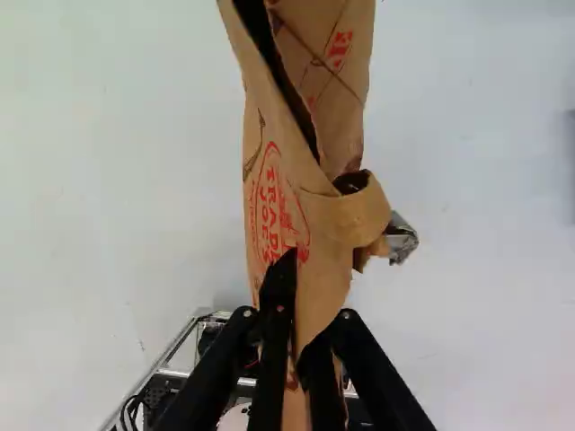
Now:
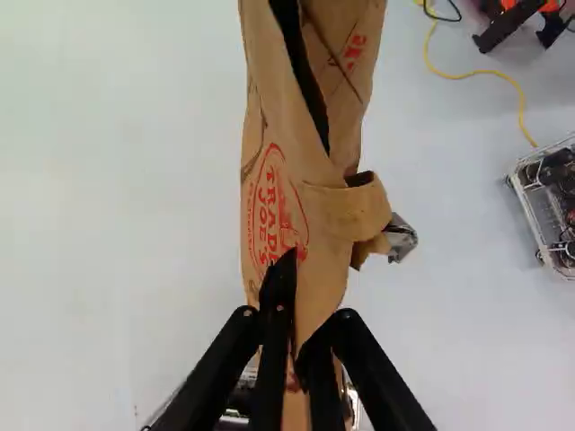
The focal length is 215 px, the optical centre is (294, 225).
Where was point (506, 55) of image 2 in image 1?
out of view
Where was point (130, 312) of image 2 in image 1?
[120, 257]
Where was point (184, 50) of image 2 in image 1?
out of view
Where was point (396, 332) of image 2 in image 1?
[406, 285]
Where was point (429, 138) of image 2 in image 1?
[494, 41]
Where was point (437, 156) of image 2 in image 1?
[499, 69]
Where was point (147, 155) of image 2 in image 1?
[104, 61]
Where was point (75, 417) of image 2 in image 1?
[84, 351]
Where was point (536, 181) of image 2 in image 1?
out of view
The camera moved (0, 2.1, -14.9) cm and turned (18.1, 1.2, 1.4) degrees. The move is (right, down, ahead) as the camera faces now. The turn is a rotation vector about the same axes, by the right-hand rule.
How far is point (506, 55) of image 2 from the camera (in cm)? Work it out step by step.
Match in image 1: out of view, so can't triangulate
Estimated depth ≈ 106.7 cm
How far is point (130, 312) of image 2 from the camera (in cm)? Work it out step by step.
Match in image 1: (120, 257)
Lens distortion: small
Without the rotation = (120, 257) rotated by (-18.1, -1.2, -1.4) degrees = (94, 339)
Disparity in x = 94 - 130 = -36 px
Pixels from centre = 94 - 294 = -200 px
Depth = (focal length · move right - pixels from centre · move ahead) / disparity = (215 · 0 - (-200) · (-14.9)) / (-36) = (0 - 2980) / (-36) = -2980 / (-36) = 82.8 cm
